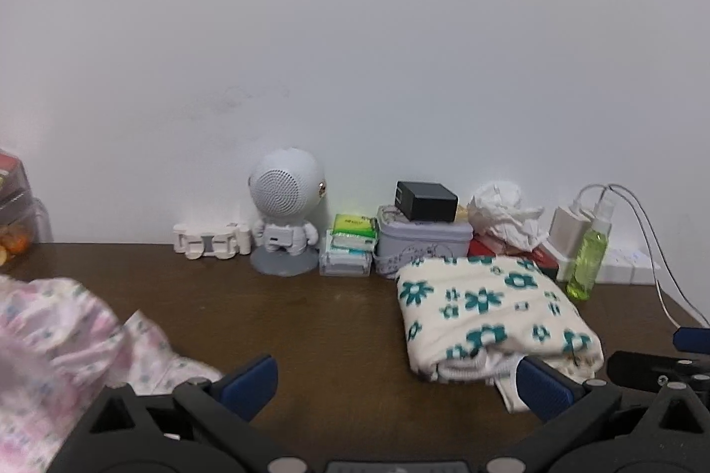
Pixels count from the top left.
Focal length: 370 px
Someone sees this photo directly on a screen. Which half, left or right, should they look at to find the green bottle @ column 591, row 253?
right
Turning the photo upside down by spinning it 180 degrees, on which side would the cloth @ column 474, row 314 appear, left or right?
left
